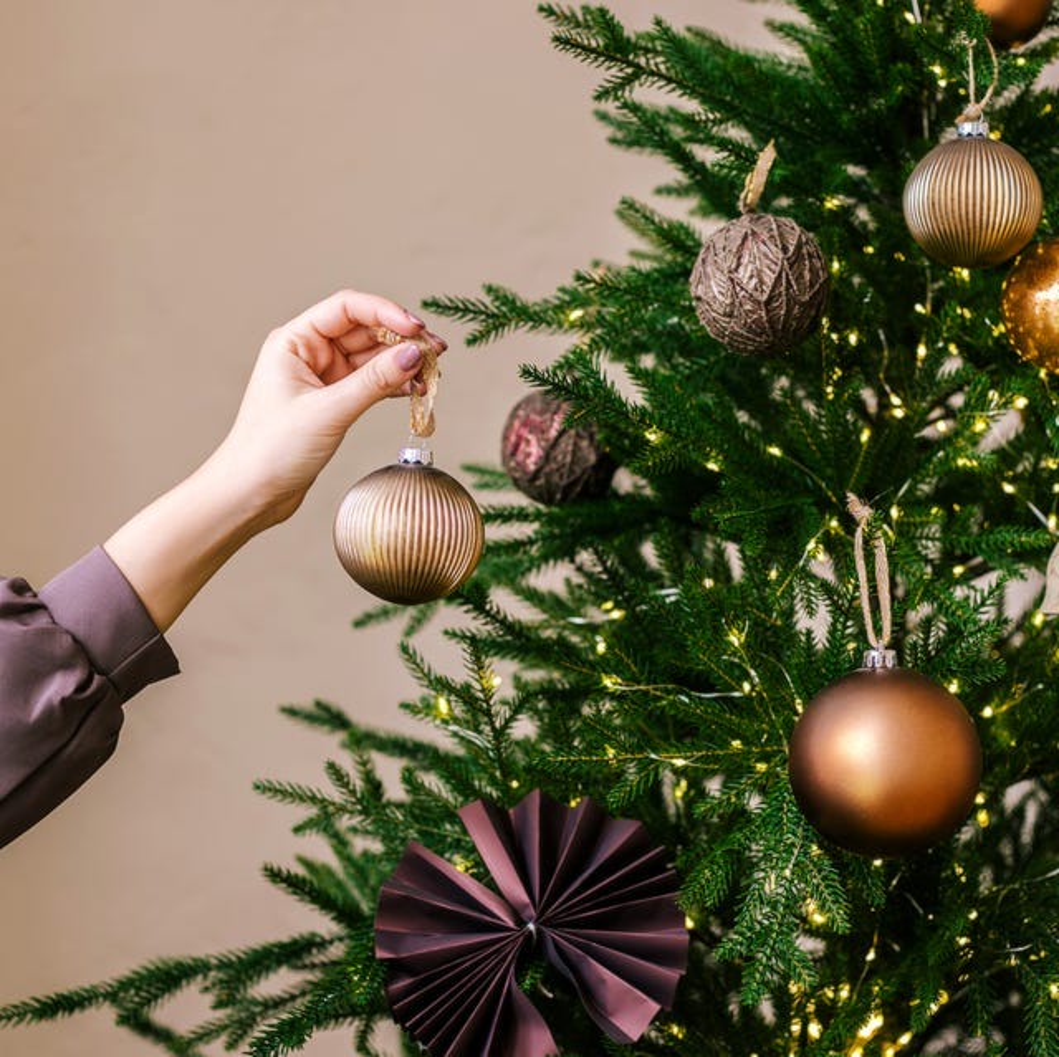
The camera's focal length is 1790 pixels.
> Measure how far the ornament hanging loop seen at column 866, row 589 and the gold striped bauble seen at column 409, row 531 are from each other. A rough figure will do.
Roughly 241 mm.
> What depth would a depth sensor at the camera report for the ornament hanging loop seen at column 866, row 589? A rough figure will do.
Roughly 897 mm.
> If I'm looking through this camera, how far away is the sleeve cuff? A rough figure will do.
Roughly 988 mm.
